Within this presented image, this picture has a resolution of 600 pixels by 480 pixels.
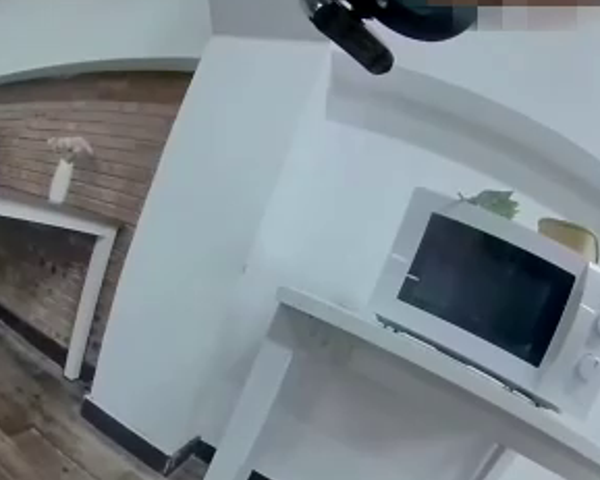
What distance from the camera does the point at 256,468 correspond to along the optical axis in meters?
0.922

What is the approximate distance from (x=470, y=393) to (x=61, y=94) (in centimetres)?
210.7

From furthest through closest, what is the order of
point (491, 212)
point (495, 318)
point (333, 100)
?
point (333, 100) > point (491, 212) > point (495, 318)

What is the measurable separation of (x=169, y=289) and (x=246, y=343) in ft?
1.101

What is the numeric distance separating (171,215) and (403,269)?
703 millimetres

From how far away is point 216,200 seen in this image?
93.1 cm

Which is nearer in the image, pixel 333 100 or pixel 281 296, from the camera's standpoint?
pixel 281 296

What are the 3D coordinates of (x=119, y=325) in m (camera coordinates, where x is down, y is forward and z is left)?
(0.260, 0.913, 0.605)

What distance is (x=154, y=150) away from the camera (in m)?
1.256

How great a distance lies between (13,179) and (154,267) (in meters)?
1.359

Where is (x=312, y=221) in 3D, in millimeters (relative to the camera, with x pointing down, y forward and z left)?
(-62, 1080, -41)

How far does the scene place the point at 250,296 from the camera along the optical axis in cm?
96.6

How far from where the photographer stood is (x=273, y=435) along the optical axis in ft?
3.096

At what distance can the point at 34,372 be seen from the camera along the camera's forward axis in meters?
0.980

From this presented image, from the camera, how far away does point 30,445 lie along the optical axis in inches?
23.64

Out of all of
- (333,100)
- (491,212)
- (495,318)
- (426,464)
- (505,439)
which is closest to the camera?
(505,439)

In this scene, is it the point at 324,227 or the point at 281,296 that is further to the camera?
the point at 324,227

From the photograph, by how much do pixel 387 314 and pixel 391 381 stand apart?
0.145 meters

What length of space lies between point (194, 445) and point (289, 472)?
382 mm

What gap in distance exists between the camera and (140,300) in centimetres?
91.6

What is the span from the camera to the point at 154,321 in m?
0.894

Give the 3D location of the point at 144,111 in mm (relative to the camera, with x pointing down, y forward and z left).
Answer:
(-601, 1302, 637)

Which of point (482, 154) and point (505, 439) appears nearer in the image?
point (505, 439)
